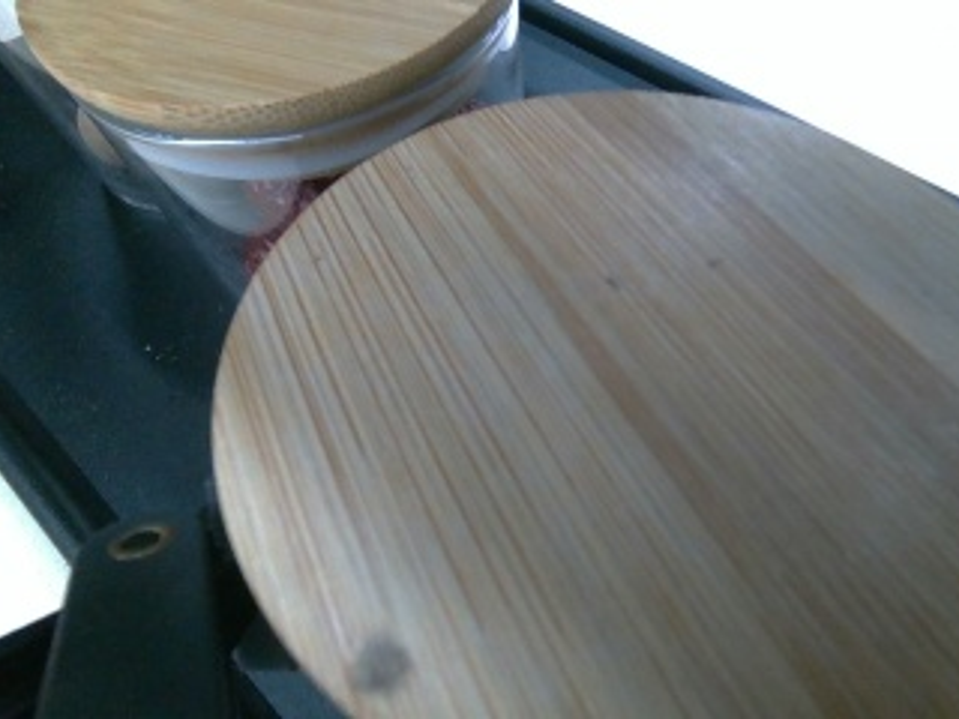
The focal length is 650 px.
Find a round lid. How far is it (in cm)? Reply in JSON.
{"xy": [202, 67], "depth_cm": 7.6}
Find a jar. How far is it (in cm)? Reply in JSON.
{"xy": [253, 94], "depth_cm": 7.3}
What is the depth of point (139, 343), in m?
0.16
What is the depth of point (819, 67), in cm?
22.6
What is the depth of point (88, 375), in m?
0.16
